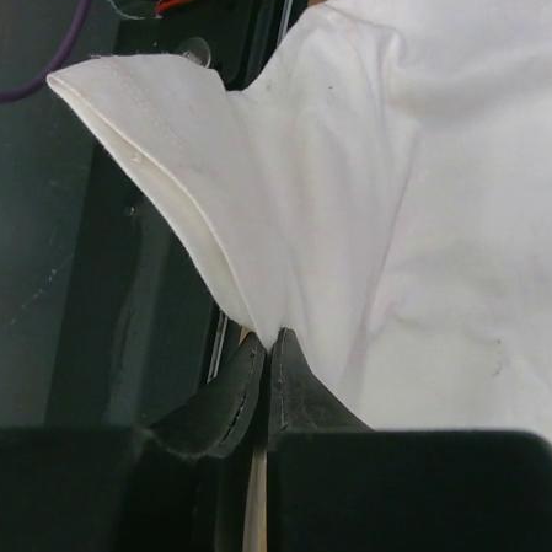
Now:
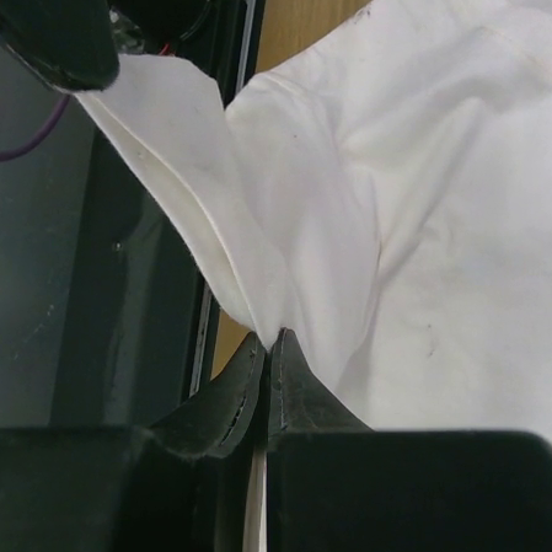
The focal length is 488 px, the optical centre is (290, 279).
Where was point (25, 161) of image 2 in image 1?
[25, 102]
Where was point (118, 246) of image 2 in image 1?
[132, 210]
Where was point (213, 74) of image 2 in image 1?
[253, 15]
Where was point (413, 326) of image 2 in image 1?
[477, 335]
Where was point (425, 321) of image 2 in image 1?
[493, 331]
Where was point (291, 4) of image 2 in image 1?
out of view
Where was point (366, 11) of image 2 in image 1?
out of view
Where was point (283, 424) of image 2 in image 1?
on the gripper
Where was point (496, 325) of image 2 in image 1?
out of view
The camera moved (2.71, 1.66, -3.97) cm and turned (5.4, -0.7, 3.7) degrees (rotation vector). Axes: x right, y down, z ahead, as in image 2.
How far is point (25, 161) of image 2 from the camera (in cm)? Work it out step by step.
Same point in image 1: (25, 102)
Lens distortion: small
With the camera's turn undone = (25, 102) rotated by (-5.4, 0.7, -3.7) degrees = (31, 170)
Shift in y = 170 - 161 = 9 px, too small to triangulate
Depth by eye ≈ 44.1 cm
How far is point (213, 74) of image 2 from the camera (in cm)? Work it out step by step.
Same point in image 1: (253, 15)
Lens distortion: small
With the camera's turn undone = (253, 15) rotated by (-5.4, 0.7, -3.7) degrees = (246, 74)
Shift in x = 246 - 213 = 33 px
Pixels from centre = 246 - 290 = -44 px
Depth = (focal length · move right - pixels from centre · move ahead) / shift = (488 · 2.71 - (-44) · (-3.97)) / 33 = (1322.48 - 174.68) / 33 = 1147.8 / 33 = 34.8 cm
